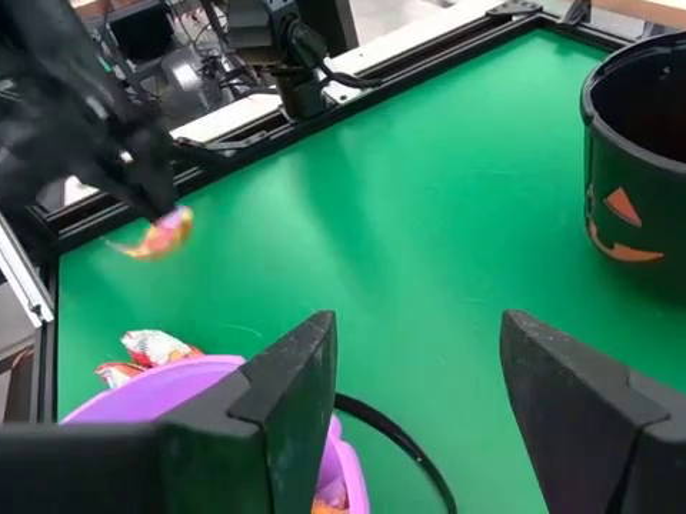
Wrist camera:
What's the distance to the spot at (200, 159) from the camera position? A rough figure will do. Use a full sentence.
The range from the camera to the spot at (200, 159) is 58 centimetres.
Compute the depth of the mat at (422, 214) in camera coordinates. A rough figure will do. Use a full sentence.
Looking through the camera, the mat at (422, 214) is about 46 centimetres away.
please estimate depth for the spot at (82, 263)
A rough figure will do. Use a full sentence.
Relative to the camera, the spot at (82, 263) sits at a depth of 55 centimetres.
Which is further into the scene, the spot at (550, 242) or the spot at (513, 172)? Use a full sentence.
Comparing how far the spot at (550, 242) and the spot at (513, 172) are from the camera, the farther is the spot at (513, 172).
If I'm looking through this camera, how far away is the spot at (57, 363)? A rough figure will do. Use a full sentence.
The camera depth at the spot at (57, 363) is 46 centimetres.
